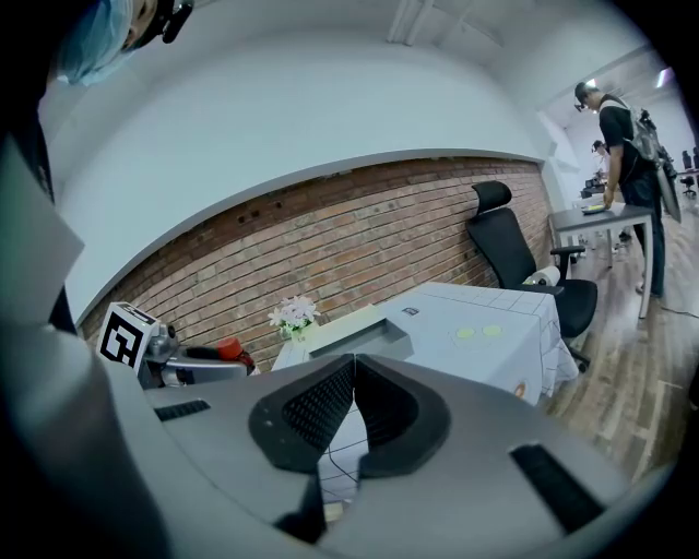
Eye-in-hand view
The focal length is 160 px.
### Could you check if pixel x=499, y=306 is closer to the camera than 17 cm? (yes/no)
No.

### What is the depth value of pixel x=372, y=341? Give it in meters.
0.474 m from the camera.

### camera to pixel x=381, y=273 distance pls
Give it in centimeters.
That's 82.3 cm.

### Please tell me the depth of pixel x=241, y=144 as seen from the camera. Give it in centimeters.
That's 54.5 cm.

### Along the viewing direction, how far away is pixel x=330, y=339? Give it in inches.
I'd say 17.9 in.

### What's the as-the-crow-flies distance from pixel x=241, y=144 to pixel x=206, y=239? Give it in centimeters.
Roughly 48.9 cm in a straight line.

